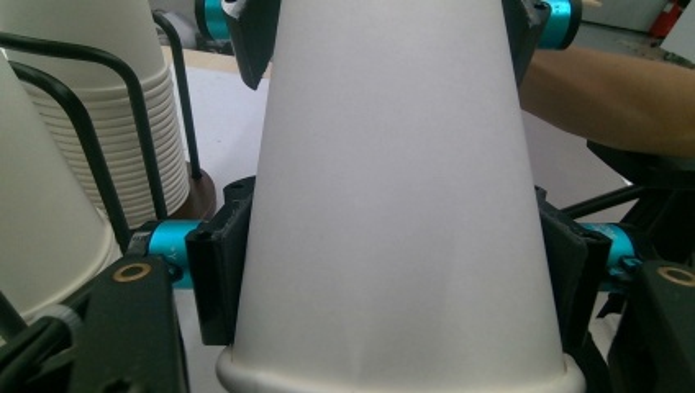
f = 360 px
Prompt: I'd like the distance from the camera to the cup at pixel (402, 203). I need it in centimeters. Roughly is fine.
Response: about 7 centimeters

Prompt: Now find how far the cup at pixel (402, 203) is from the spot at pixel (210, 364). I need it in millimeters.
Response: about 169 millimeters

